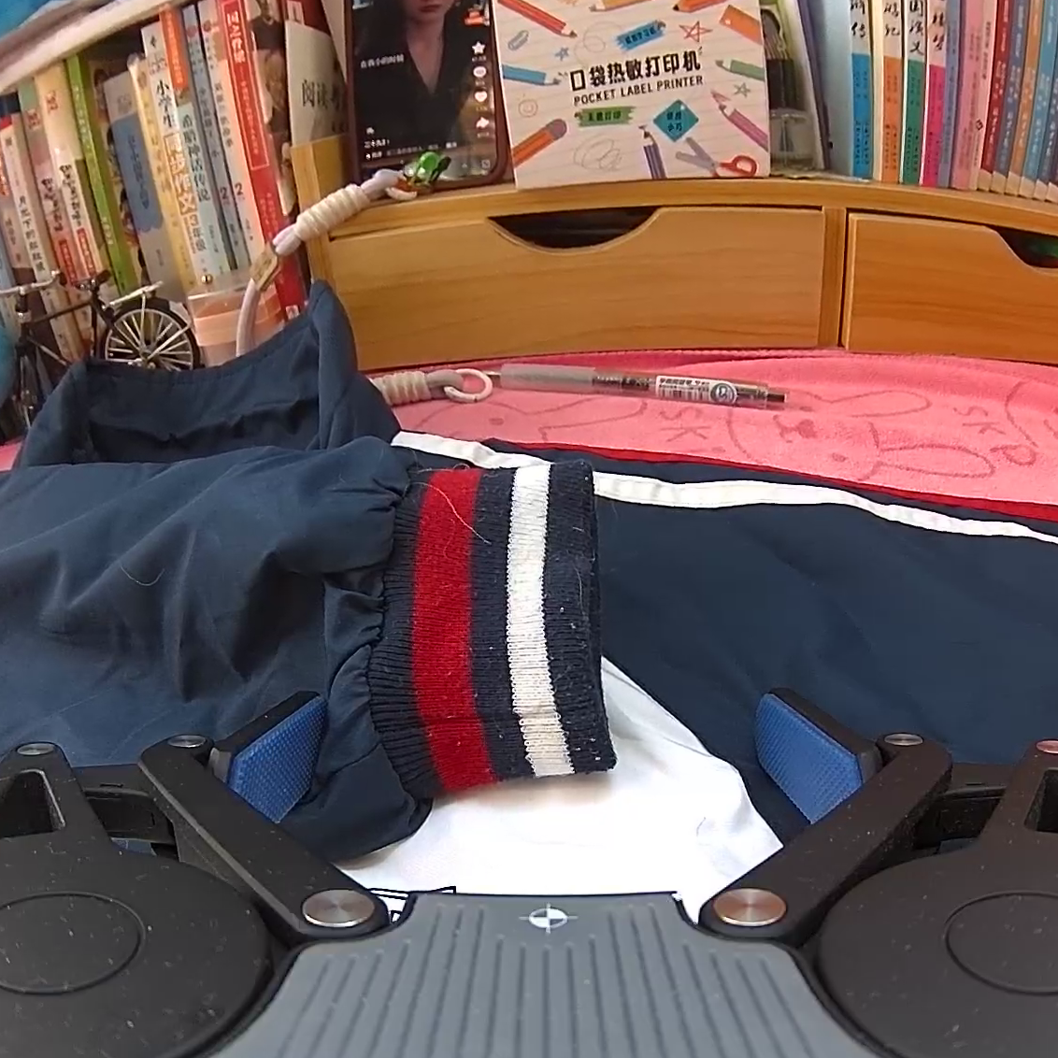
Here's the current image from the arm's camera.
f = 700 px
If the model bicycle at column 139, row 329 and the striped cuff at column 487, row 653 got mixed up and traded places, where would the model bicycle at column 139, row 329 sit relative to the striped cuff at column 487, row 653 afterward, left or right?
right
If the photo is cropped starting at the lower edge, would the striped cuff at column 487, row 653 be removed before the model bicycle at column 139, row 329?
yes
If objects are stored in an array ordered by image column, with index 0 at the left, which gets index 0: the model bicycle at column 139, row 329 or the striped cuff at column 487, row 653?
the model bicycle
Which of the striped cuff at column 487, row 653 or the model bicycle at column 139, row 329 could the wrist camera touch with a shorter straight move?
the striped cuff
